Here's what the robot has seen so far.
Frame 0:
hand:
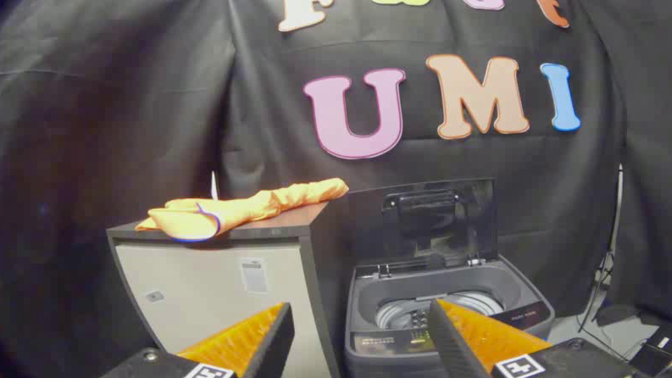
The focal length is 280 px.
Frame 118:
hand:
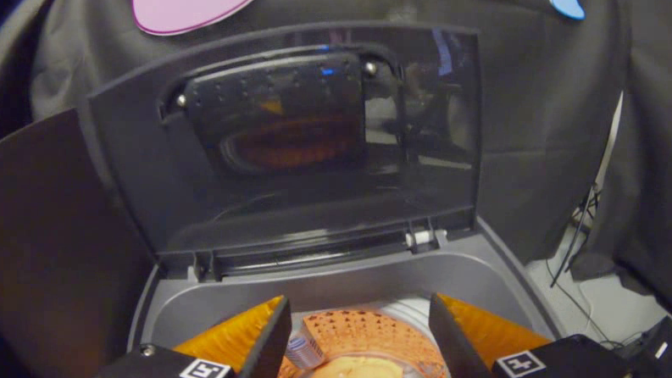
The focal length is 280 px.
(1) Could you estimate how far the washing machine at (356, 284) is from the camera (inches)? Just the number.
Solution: 10.5
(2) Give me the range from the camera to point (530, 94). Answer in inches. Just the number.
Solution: 15.9
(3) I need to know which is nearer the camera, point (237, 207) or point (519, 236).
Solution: point (237, 207)
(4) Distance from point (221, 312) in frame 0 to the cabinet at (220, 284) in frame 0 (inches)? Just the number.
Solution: 2.6
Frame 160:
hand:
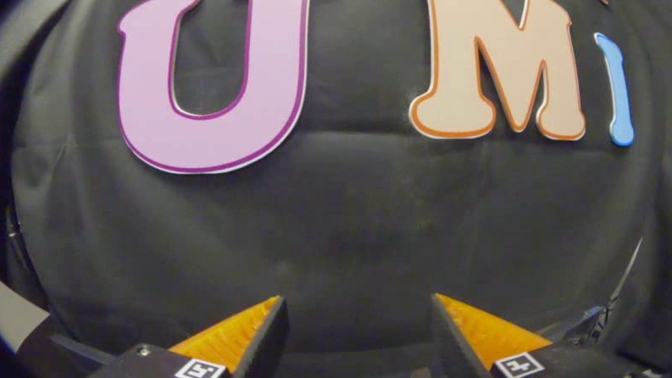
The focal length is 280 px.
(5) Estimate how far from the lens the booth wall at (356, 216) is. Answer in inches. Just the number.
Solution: 12.1
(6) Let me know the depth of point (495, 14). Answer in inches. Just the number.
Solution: 9.2
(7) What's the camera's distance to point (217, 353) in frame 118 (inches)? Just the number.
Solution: 3.2
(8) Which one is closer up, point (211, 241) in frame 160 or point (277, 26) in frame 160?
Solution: point (277, 26) in frame 160
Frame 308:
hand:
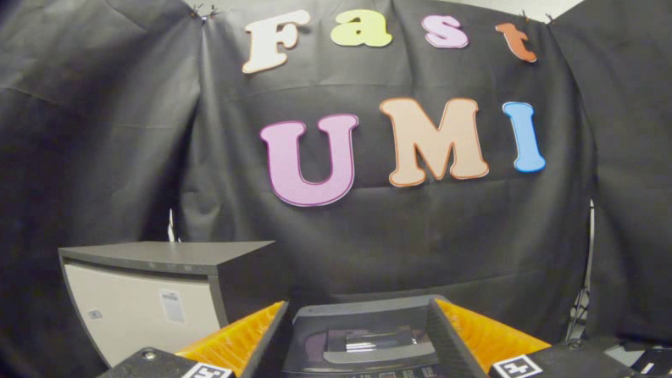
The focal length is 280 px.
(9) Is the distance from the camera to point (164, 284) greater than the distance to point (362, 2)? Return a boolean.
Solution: false
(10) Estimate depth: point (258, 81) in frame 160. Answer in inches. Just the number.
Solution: 10.7
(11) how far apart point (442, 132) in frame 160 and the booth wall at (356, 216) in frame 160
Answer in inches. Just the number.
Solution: 5.6
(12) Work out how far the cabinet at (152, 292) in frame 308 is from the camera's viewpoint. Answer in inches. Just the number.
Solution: 12.7
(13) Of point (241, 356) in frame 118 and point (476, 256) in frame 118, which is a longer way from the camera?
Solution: point (476, 256) in frame 118
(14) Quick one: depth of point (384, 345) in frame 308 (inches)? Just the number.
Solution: 18.7
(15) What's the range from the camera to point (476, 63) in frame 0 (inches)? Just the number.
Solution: 28.8
